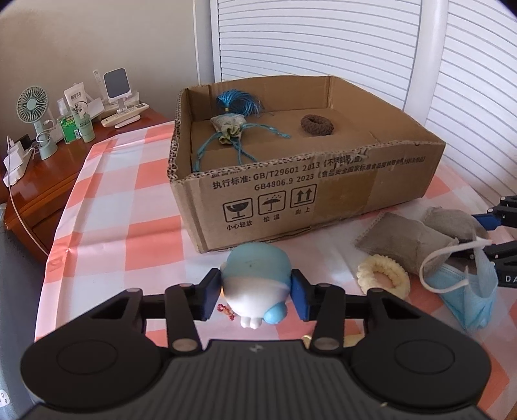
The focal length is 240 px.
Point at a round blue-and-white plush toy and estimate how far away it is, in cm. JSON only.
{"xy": [255, 273], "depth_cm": 13.1}
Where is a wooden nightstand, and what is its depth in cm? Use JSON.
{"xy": [60, 171], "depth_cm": 40.3}
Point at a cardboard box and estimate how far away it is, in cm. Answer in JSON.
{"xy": [379, 159], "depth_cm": 16.7}
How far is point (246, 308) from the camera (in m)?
0.13
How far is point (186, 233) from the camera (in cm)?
21.2
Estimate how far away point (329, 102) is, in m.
0.38
